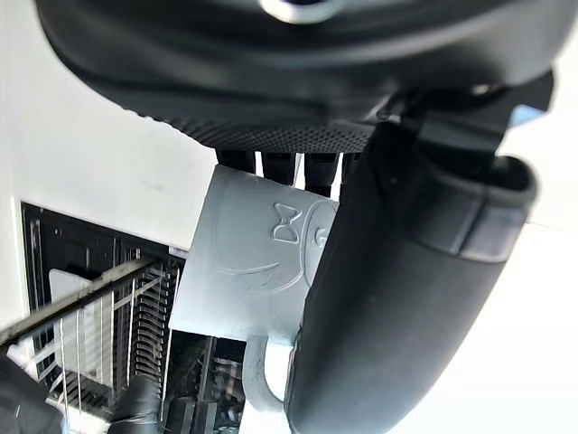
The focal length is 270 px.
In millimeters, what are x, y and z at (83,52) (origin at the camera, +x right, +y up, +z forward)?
(-35, 29, 43)

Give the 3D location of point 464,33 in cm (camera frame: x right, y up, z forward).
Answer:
(2.3, 2.7, 3.7)

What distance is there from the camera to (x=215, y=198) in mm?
107

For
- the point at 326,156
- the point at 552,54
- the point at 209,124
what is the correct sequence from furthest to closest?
the point at 326,156 → the point at 209,124 → the point at 552,54

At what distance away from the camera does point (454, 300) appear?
4.7 cm

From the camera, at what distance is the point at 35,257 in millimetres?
745

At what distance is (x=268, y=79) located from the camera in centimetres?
4.4

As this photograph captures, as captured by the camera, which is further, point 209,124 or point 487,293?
point 209,124

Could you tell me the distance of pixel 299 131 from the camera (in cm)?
7.5

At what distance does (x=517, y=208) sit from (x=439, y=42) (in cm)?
2.7

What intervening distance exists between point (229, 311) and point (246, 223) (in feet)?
0.109

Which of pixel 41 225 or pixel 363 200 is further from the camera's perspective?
pixel 41 225

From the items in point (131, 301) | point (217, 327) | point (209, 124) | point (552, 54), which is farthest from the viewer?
point (131, 301)

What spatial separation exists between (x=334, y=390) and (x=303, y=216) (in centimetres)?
6.4

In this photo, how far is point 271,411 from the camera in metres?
0.093

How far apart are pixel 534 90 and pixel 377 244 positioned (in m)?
0.046

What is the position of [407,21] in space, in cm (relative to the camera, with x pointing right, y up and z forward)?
(1.5, 2.9, 3.7)

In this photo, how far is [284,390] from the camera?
8.9cm

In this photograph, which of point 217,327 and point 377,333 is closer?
point 377,333

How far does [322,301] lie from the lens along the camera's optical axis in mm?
61

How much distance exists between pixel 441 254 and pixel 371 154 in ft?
0.070

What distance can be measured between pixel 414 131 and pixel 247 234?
74 millimetres

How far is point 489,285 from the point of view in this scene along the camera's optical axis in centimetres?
4.8
